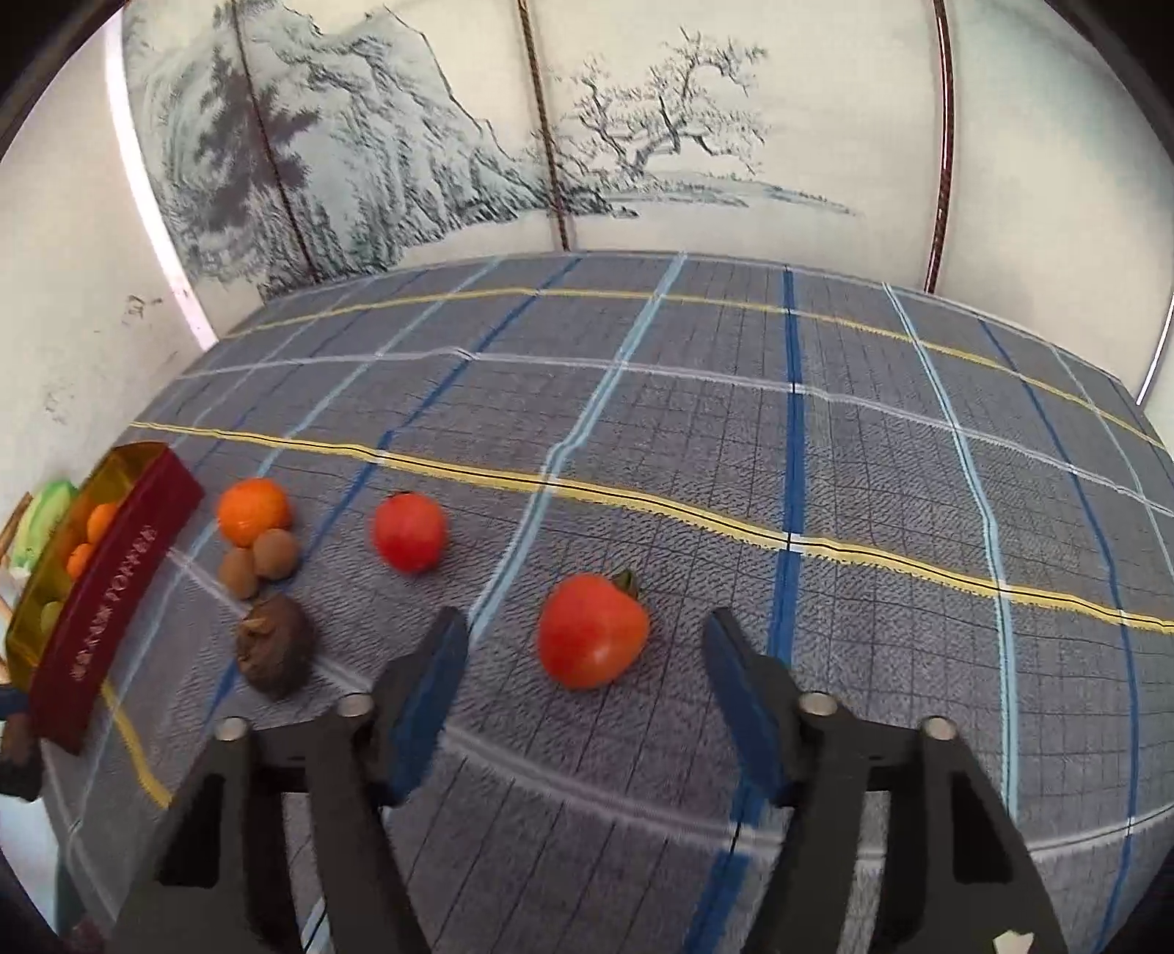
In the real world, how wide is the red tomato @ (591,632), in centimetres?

3.5

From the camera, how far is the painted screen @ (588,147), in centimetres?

44.2

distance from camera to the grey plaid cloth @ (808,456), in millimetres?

192

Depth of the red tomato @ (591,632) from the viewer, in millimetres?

125

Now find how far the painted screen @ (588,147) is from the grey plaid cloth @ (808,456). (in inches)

19.6

